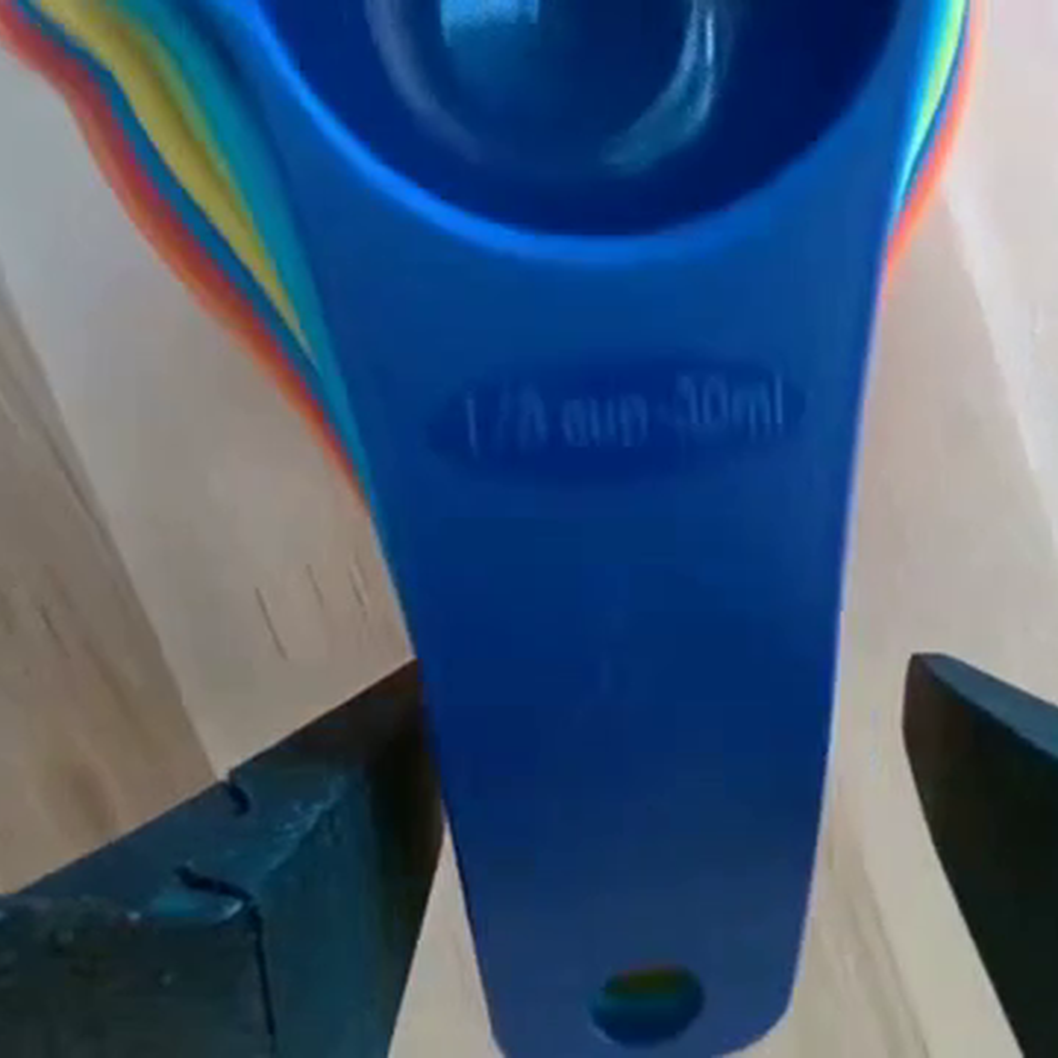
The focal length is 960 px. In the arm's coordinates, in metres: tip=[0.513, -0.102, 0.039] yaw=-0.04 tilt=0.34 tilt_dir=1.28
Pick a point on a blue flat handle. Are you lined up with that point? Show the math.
Blue flat handle: pixel (627, 615)
Going straight down, the gripper lands at: (689, 695)
Gap right in the image: about -0.011 m
Gap up in the image: about 0.014 m
Image right, in the arm's axes = (cos(yaw), sin(yaw)) = (cos(-0.04), sin(-0.04)) = (0.999, -0.040)
Image up, in the arm's axes = (-sin(yaw), cos(yaw)) = (0.040, 0.999)
Move = gap right * image right + gap up * image up = -0.011 * (0.999, -0.040) + 0.014 * (0.040, 0.999) = (-0.010, 0.014) m
Goal = tip + move = (0.513, -0.102) + (-0.010, 0.014) = (0.503, -0.088) m
Distance to move = sqrt((-0.010)^2 + 0.014^2) = 0.017 m
Lined up (within 0.02 m)? 0.017 < 0.02, so yes
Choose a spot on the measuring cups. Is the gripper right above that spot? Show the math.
Measuring cups: pixel (627, 177)
Going straight down, the gripper lands at: (689, 695)
Gap right in the image: about -0.012 m
Gap up in the image: about 0.044 m
Image right, in the arm's axes = (cos(yaw), sin(yaw)) = (cos(-0.04), sin(-0.04)) = (0.999, -0.040)
Image up, in the arm's axes = (-sin(yaw), cos(yaw)) = (0.040, 0.999)
Move = gap right * image right + gap up * image up = -0.012 * (0.999, -0.040) + 0.044 * (0.040, 0.999) = (-0.010, 0.044) m
Goal = tip + move = (0.513, -0.102) + (-0.010, 0.044) = (0.503, -0.058) m
Distance to move = sqrt((-0.010)^2 + 0.044^2) = 0.045 m
Lined up (within 0.02 m)? 0.045 >= 0.02, so no
